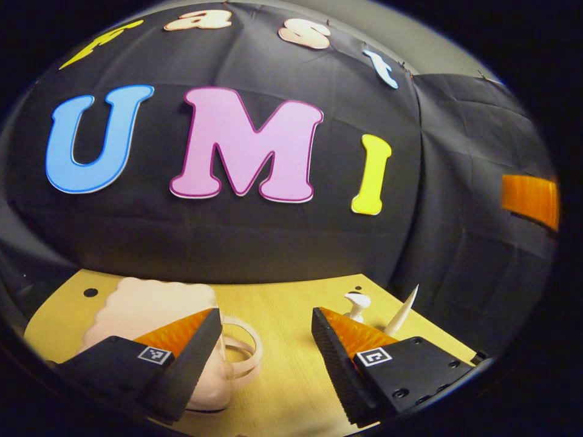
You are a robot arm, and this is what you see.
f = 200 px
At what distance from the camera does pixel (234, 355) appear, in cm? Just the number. 29.7
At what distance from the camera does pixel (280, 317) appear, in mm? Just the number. 452
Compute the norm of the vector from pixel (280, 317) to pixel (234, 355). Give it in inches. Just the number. 7.1
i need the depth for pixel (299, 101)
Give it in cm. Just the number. 45.6
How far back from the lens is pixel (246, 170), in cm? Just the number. 46.2
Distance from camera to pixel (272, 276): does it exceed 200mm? Yep.
